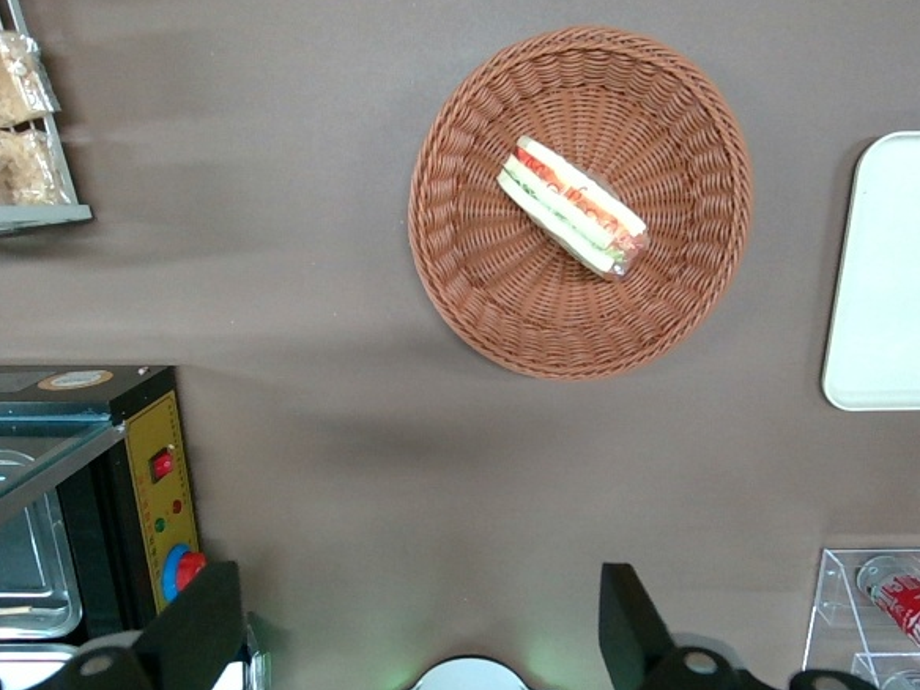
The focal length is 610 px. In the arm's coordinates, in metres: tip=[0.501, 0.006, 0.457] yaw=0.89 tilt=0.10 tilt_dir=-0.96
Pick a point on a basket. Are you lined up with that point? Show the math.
Basket: pixel (451, 274)
Spot straight below the gripper: (467, 317)
Gap right in the image ≈ -0.015 m
Gap up in the image ≈ 0.037 m
Image right, in the arm's axes = (cos(yaw), sin(yaw)) = (cos(0.89), sin(0.89)) = (0.629, 0.777)
Image up, in the arm's axes = (-sin(yaw), cos(yaw)) = (-0.777, 0.629)
Move = gap right * image right + gap up * image up = -0.015 * (0.629, 0.777) + 0.037 * (-0.777, 0.629) = (-0.038, 0.012) m
New position = tip + move = (0.501, 0.006) + (-0.038, 0.012) = (0.463, 0.018) m
Length of the move = sqrt((-0.038)^2 + 0.012^2) = 0.040 m
Lined up (within 0.02 m)? 0.040 >= 0.02, so no
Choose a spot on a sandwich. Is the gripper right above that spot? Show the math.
Sandwich: pixel (574, 207)
Spot straight below the gripper: (467, 317)
Gap right in the image ≈ 0.087 m
Gap up in the image ≈ 0.098 m
Image right, in the arm's axes = (cos(yaw), sin(yaw)) = (cos(0.89), sin(0.89)) = (0.629, 0.777)
Image up, in the arm's axes = (-sin(yaw), cos(yaw)) = (-0.777, 0.629)
Move = gap right * image right + gap up * image up = 0.087 * (0.629, 0.777) + 0.098 * (-0.777, 0.629) = (-0.021, 0.129) m
New position = tip + move = (0.501, 0.006) + (-0.021, 0.129) = (0.480, 0.135) m
Length of the move = sqrt((-0.021)^2 + 0.129^2) = 0.131 m
Lined up (within 0.02 m)? 0.131 >= 0.02, so no
